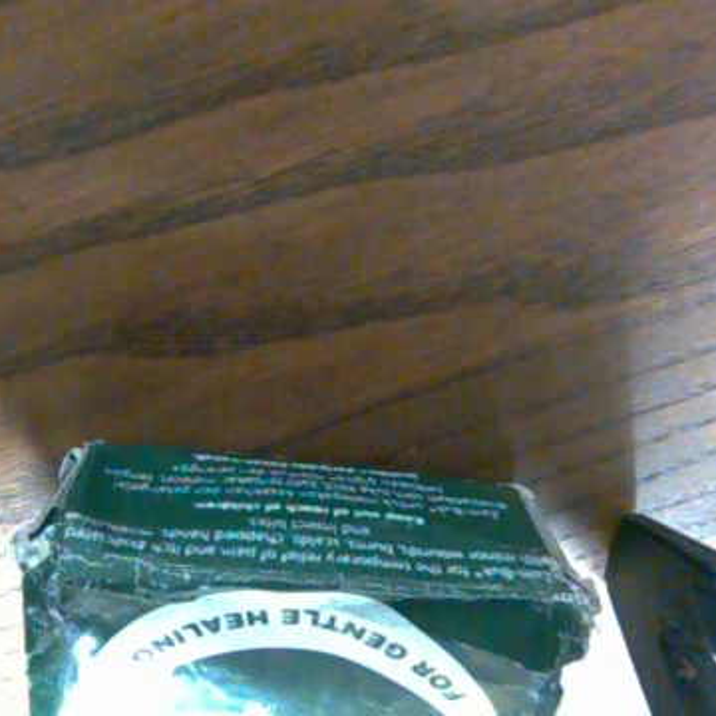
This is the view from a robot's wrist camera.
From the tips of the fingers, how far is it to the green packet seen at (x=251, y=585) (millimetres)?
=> 30mm
